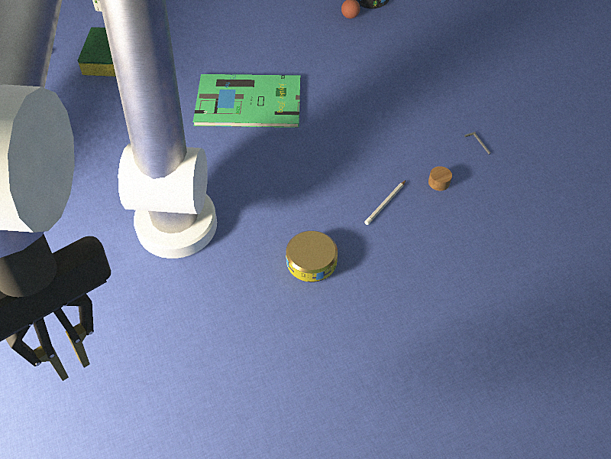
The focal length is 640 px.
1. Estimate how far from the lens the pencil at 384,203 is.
It's 113.4 centimeters away.
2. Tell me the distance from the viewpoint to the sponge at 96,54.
The sponge at 96,54 sits about 132.4 centimeters away.
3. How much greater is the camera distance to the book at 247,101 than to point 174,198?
31.7 centimeters behind.
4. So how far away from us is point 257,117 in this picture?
Roughly 125.6 centimeters from the viewpoint.
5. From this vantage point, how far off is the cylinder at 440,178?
The depth is 114.9 centimeters.
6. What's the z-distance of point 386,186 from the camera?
Estimated at 116.7 centimeters.
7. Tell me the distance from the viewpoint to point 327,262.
Approximately 102.7 centimeters.
